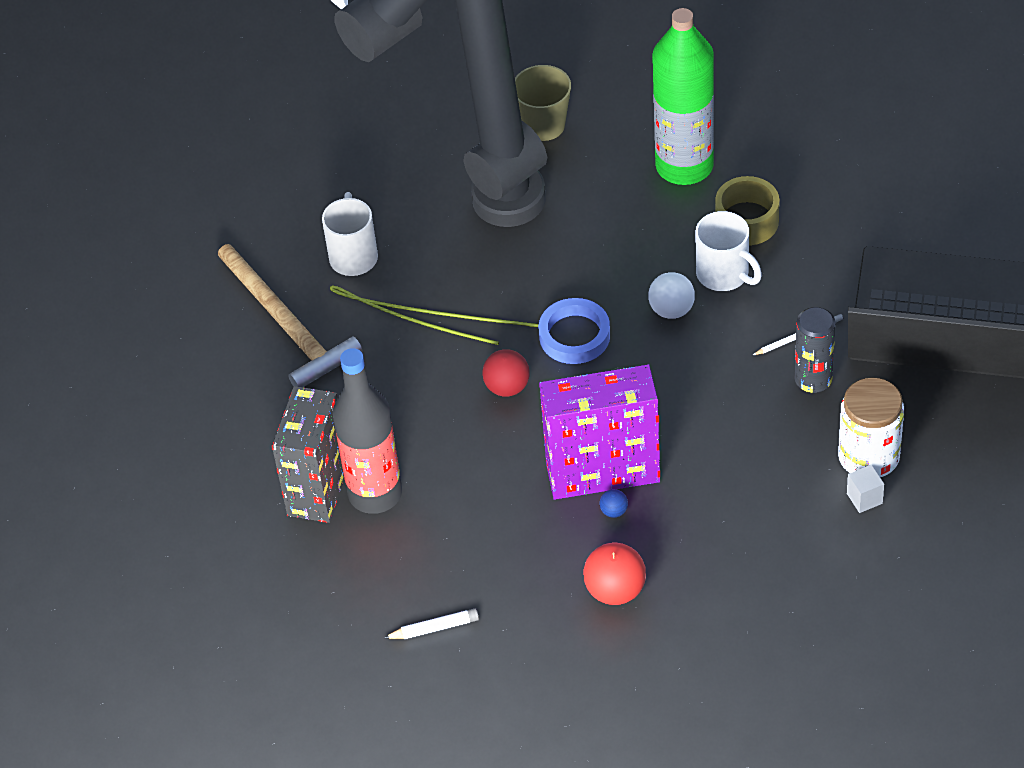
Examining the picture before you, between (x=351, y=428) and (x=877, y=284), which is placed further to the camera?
(x=877, y=284)

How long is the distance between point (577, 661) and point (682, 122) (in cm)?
86.0

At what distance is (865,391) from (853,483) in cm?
12.6

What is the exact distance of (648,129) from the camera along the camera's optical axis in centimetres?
412.6

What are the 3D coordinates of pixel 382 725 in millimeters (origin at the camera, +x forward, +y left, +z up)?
(3513, 169, -445)

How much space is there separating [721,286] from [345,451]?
64.7 centimetres

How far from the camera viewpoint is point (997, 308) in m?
3.856

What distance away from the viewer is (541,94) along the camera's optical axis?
413.7cm

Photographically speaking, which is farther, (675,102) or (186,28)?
(186,28)

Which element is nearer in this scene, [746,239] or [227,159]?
[746,239]

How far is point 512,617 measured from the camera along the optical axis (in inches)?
141.82

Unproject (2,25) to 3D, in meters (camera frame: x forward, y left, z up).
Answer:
(4.350, 0.822, 0.578)

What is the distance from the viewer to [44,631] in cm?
363.3

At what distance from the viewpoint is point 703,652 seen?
355.1 centimetres

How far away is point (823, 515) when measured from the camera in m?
3.672

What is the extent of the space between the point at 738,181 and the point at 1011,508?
66.6cm

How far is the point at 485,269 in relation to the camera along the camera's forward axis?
3.975m
